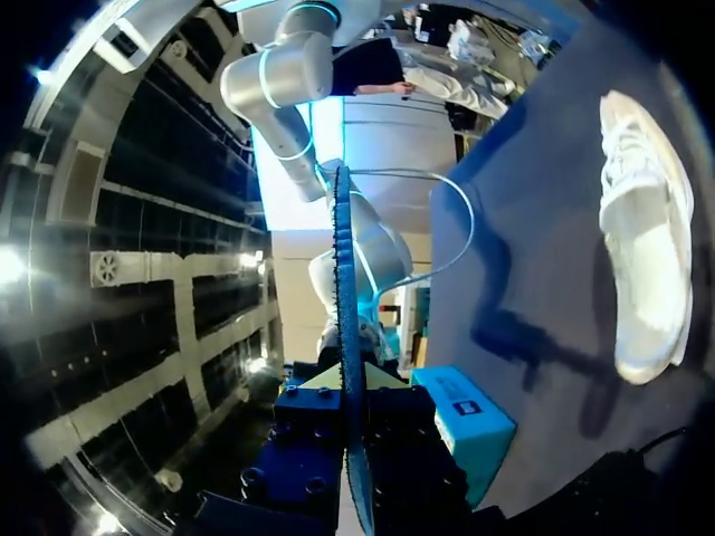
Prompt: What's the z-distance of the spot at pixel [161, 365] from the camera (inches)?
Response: 115.0in

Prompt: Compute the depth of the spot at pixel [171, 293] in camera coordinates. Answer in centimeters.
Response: 336.2cm

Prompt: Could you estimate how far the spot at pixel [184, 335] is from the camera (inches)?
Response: 142.8in

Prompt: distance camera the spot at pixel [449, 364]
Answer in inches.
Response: 27.3in

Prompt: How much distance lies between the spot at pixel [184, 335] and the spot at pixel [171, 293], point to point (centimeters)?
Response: 89.5cm

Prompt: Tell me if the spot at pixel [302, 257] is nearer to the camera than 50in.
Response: No

